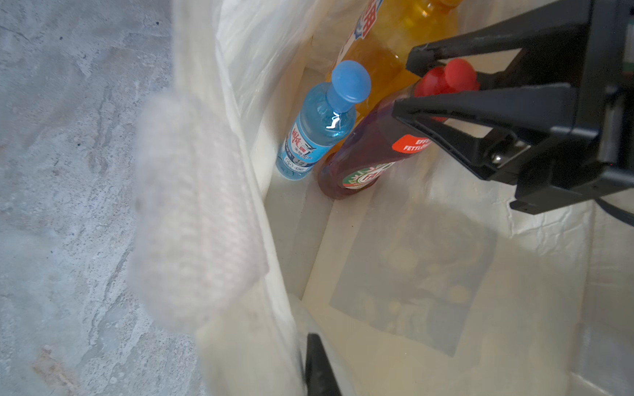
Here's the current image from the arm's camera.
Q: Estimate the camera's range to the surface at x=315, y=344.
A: 3.3 inches
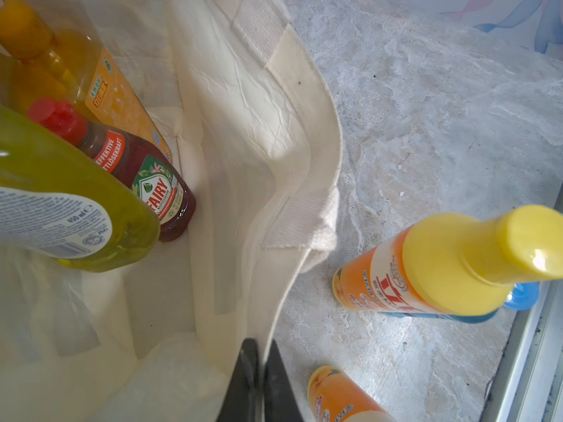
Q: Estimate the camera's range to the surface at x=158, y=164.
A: 9.5 inches
